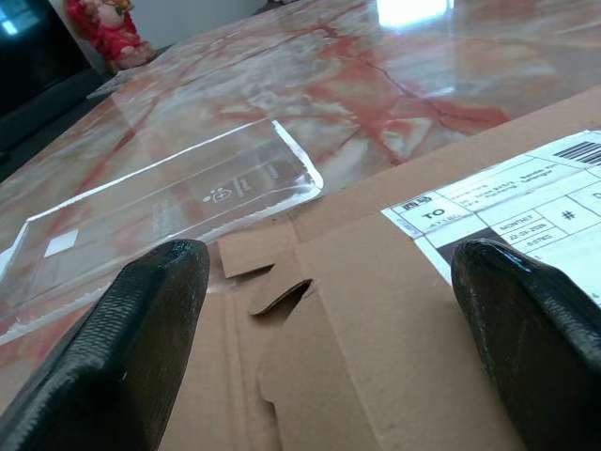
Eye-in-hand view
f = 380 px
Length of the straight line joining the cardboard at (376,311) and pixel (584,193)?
0.085 m.

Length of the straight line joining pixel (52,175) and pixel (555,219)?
0.424 m.

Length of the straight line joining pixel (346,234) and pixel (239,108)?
0.236 m.

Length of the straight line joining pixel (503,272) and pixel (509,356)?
0.016 m.

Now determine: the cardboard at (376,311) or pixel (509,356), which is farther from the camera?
The cardboard at (376,311).

